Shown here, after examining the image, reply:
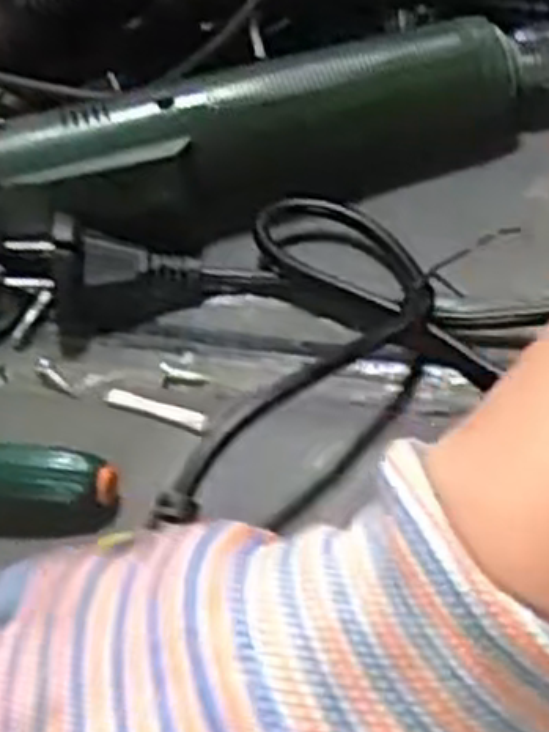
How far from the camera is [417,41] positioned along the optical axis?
0.41m

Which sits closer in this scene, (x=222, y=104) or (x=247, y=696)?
(x=247, y=696)

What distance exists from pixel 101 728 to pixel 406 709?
5.1 cm

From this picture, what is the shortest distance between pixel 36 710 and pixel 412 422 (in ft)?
0.52

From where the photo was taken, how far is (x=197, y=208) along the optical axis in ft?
1.30

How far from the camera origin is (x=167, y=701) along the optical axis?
0.19 m

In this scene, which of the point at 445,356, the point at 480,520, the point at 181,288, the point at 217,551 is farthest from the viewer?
the point at 181,288

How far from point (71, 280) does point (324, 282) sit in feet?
0.26

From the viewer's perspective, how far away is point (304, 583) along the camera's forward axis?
199 millimetres

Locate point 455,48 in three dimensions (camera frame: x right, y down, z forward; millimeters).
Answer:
(64, -111, 410)

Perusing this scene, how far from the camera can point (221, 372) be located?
1.172 feet

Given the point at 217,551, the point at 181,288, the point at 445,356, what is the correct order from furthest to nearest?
the point at 181,288 → the point at 445,356 → the point at 217,551

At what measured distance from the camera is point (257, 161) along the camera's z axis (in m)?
0.40

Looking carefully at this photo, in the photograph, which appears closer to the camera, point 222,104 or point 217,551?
point 217,551

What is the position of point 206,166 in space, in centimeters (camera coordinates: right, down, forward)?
(-2.2, -6.5, 39.4)

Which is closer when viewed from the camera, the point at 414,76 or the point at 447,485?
the point at 447,485

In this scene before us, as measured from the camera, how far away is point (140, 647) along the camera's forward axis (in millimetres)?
199

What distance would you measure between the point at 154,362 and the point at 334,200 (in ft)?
0.29

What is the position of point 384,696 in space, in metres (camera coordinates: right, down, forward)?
(0.017, 0.052, 0.180)

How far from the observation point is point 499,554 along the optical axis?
18.2 cm

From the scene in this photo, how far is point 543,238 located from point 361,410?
107mm

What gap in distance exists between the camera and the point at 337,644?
18.6cm

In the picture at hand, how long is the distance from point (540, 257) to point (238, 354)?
0.366ft
